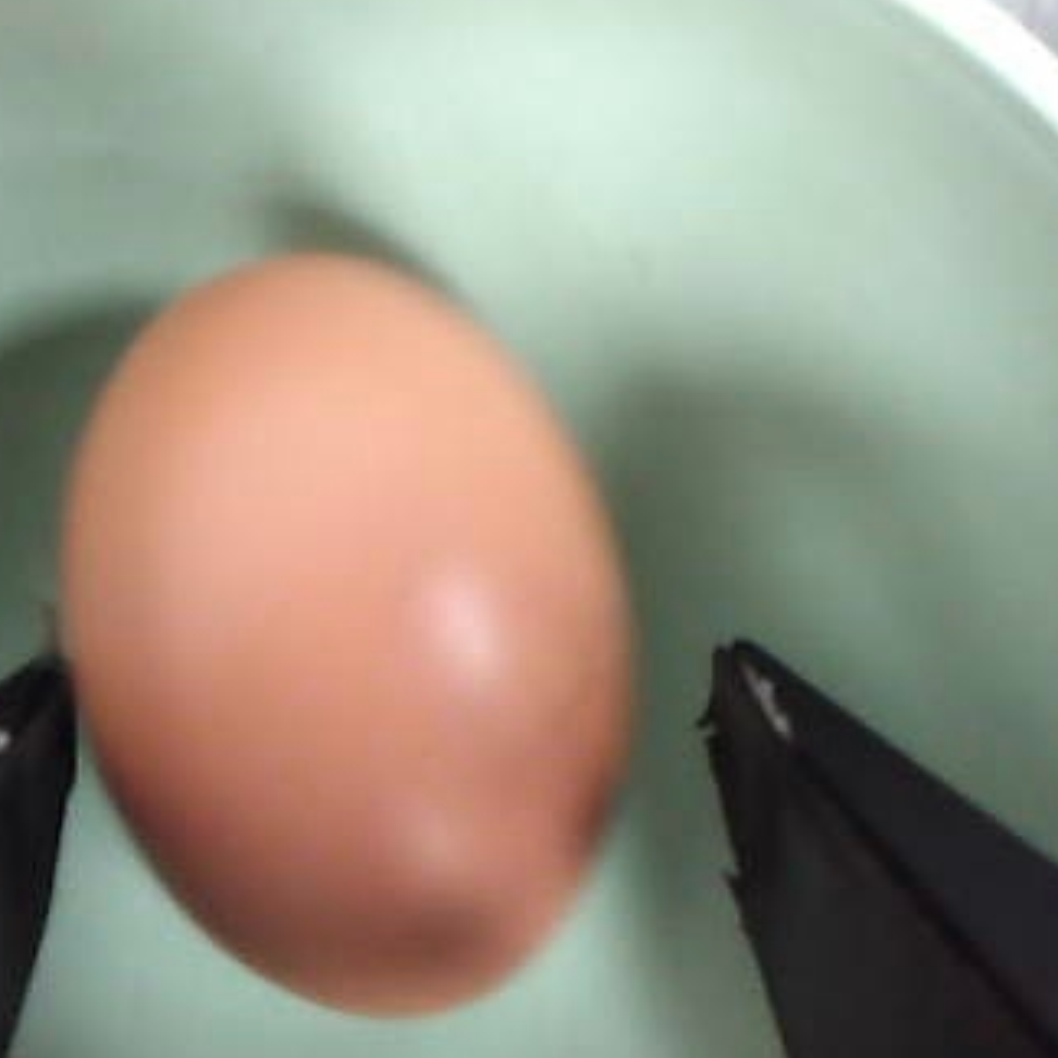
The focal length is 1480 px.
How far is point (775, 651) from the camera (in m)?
0.137
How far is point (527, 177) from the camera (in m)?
0.130
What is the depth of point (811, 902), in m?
0.103
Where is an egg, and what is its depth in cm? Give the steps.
Position in the image: (344, 615)
Opposite edges: (252, 264), (445, 1004)
Apparent span = √((445 - 252)² + (1004 - 264)²) = 765 px
Real span ≈ 5.8 cm
Distance = focal length · real span / apparent span = 1480 · 5.8 / 765 = 11.2 cm
